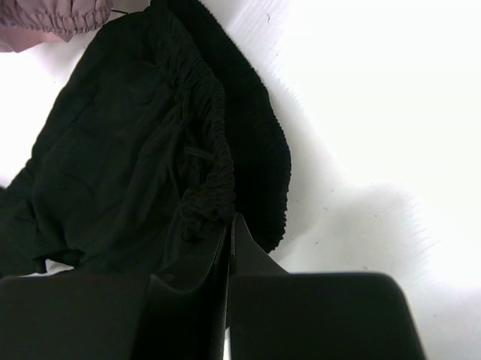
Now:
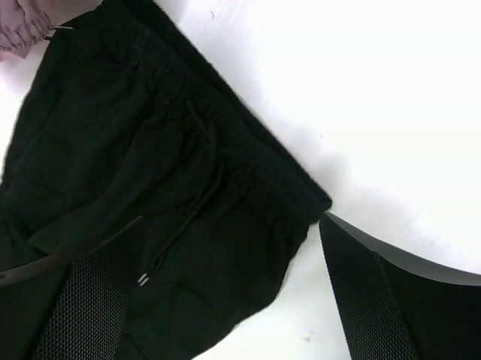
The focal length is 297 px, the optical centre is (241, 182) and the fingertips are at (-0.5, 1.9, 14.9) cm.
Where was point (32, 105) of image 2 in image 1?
[68, 98]
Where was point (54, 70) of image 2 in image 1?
[96, 66]
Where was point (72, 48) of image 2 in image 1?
[118, 47]
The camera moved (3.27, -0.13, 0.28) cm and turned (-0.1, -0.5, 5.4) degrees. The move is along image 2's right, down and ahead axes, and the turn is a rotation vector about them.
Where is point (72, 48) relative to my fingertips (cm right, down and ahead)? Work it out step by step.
Same point in image 1: (118, 47)
Lens distortion: small
Corrected for the turn = (118, 47) rotated by (0.1, 0.5, -5.4) degrees = (109, 59)
Parallax in x = 109 - 72 = 37 px
Pixels from centre = 109 - 241 = -132 px
Depth = (focal length * move right - pixels from centre * move ahead) / parallax = (297 * 3.27 - (-132) * 0.28) / 37 = (971.19 - (-36.96)) / 37 = 1008.15 / 37 = 27.2 cm
Right of the camera: about -15.7 cm
Down from the camera: about -12.6 cm
Offset = (right, down, depth) - fingertips = (-15.7, -12.6, 27.2) - (-0.5, 1.9, 14.9) = (-15.2, -14.5, 12.3) cm
If I closed now, would that point be between the fingertips? no
